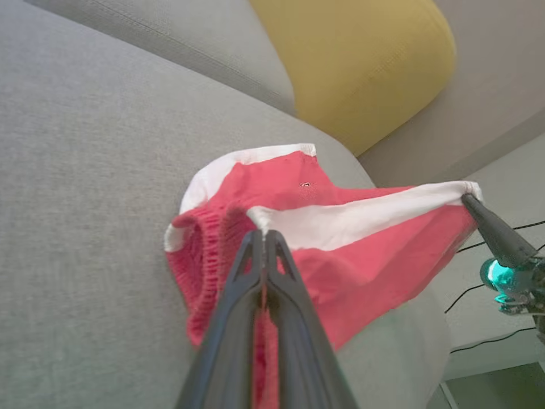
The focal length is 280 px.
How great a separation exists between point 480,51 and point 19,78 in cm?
94.3

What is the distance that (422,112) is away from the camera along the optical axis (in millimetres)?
824

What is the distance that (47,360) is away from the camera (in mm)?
111

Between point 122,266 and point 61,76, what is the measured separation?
0.164 metres

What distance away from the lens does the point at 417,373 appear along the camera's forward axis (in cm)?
35.3

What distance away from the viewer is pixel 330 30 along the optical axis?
0.656 m

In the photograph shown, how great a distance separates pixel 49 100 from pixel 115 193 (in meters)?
0.085

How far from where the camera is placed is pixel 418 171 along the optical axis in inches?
33.31

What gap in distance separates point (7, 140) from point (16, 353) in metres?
0.118

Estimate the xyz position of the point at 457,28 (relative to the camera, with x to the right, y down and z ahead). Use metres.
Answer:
(0.494, -0.471, 0.751)

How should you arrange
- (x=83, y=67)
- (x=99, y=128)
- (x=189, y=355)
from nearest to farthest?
1. (x=189, y=355)
2. (x=99, y=128)
3. (x=83, y=67)

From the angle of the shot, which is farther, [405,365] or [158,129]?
[405,365]

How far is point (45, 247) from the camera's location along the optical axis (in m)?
0.133

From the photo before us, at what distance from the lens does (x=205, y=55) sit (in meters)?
0.512

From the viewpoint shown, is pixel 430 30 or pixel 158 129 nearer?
pixel 158 129

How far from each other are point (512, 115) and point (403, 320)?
63.7 centimetres

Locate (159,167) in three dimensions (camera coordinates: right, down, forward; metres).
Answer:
(-0.089, -0.029, 0.217)

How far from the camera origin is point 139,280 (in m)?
0.157

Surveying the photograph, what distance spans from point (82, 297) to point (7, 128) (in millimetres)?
112

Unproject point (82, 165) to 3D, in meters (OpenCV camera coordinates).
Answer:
(-0.122, -0.026, 0.173)

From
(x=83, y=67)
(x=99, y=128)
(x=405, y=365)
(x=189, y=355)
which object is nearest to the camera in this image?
(x=189, y=355)

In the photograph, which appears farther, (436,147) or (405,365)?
(436,147)

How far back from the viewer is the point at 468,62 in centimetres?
74.1
